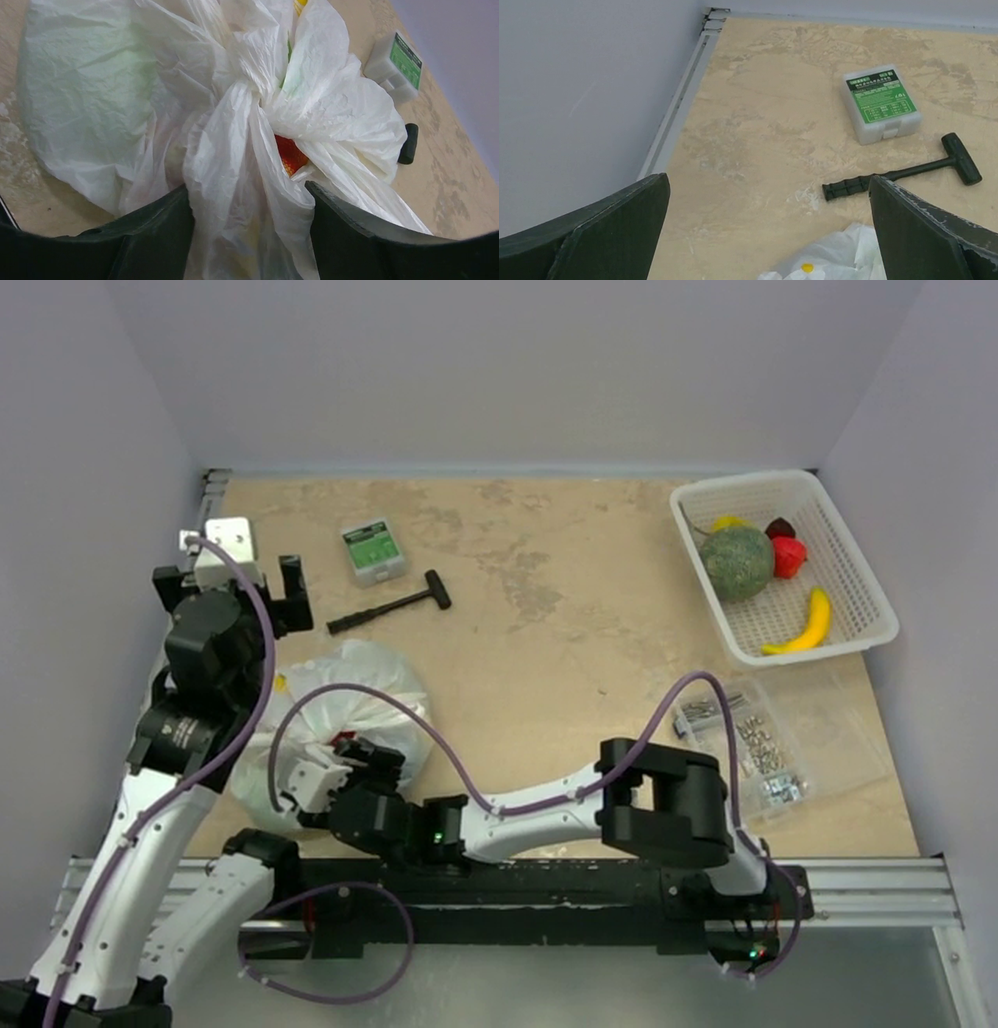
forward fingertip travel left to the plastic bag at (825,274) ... 2.5 centimetres.
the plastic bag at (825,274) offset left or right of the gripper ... Right by 4.4 centimetres.
